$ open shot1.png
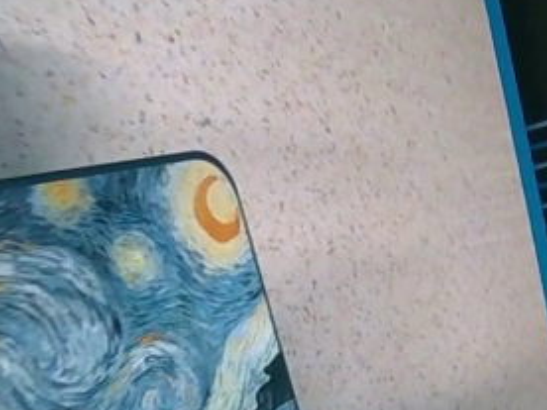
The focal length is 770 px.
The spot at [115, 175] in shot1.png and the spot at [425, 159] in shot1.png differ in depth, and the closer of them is the spot at [115, 175] in shot1.png.
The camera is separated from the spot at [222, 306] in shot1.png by two hundred eighteen millimetres.
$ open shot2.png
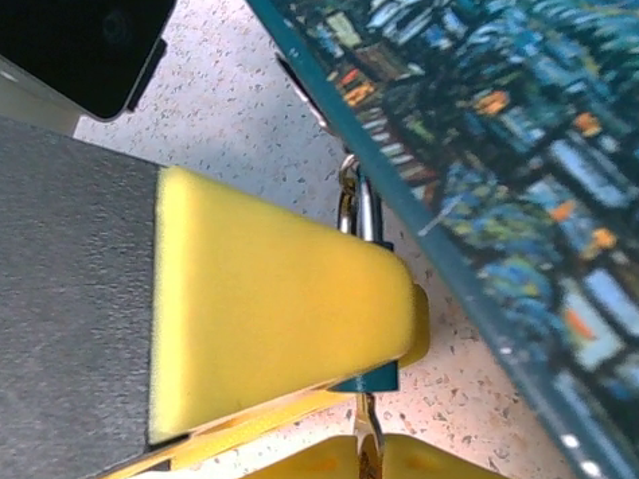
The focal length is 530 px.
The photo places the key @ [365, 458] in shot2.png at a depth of eighty millimetres.
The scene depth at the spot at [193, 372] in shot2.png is sixty-four millimetres.
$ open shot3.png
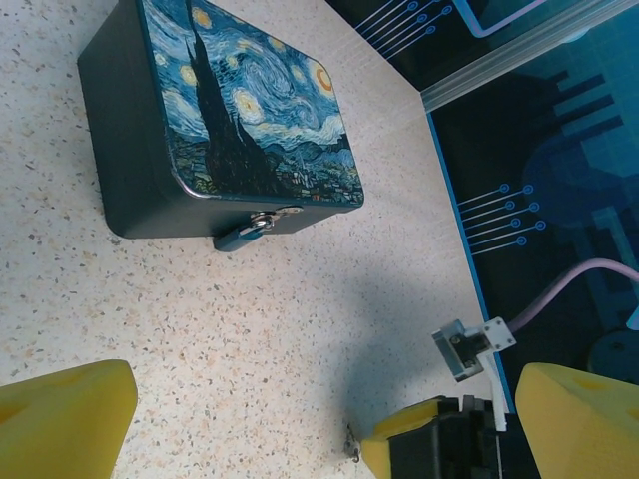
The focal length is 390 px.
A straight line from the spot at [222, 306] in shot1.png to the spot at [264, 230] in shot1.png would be one hundred fifty millimetres long.
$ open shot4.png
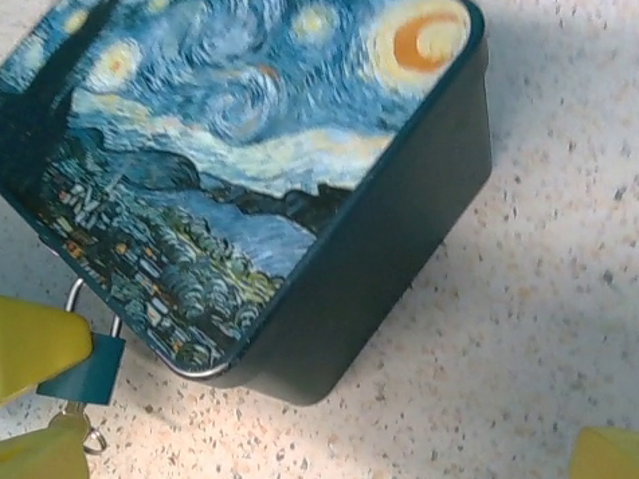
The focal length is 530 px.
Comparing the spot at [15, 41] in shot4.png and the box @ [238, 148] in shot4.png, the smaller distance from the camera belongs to the box @ [238, 148] in shot4.png.
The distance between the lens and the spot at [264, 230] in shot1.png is three hundred sixty-seven millimetres.
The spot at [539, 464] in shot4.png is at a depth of one hundred sixty millimetres.
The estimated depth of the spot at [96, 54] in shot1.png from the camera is three hundred ten millimetres.
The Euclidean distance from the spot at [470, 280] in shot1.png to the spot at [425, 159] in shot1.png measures ninety-one millimetres.
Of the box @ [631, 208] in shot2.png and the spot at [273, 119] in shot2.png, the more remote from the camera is the spot at [273, 119] in shot2.png.
